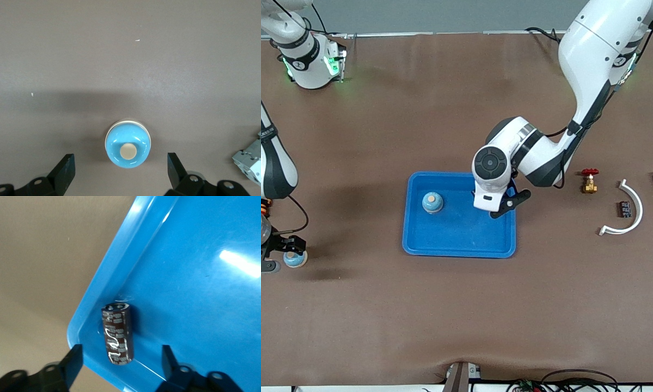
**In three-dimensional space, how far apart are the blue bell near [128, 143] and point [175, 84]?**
About 10.7 centimetres.

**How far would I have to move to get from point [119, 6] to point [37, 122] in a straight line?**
About 20.0 centimetres.

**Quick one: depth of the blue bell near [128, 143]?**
About 18.7 centimetres.

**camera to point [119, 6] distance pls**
About 22.1 centimetres.

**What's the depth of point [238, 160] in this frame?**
About 21.9 centimetres.

